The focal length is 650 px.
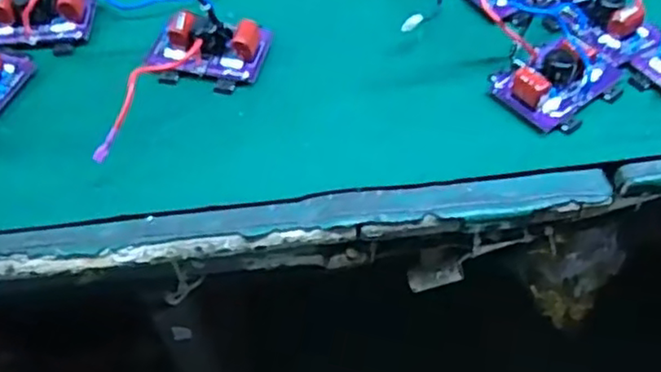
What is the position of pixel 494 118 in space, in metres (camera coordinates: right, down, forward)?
(0.134, -0.055, 0.527)

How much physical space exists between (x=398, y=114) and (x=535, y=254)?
29.15 inches

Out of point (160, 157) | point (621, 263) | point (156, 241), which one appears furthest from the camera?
point (621, 263)

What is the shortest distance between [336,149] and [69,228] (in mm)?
211

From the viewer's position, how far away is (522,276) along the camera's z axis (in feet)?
3.947

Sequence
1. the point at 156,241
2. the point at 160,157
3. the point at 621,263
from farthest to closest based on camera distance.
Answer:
the point at 621,263 → the point at 160,157 → the point at 156,241

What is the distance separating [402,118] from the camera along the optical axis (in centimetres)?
54.7

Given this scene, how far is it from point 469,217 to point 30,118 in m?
0.361

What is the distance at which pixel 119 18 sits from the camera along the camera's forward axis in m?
0.613

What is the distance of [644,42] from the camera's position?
559 mm

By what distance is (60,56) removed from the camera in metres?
0.581

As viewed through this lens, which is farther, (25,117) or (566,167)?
(25,117)

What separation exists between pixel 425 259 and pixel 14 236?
0.341 m

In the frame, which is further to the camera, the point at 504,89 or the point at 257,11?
the point at 257,11

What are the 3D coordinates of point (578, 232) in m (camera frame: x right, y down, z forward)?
(0.448, 0.083, 1.164)

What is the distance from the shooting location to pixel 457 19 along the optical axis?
0.578m

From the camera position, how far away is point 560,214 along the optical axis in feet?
1.571

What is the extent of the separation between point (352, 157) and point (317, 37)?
126 millimetres

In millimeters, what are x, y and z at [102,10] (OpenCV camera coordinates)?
(-211, -163, 614)

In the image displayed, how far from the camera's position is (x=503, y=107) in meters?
0.529

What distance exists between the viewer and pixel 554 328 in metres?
1.203

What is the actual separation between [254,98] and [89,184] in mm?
149

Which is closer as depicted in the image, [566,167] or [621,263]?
[566,167]
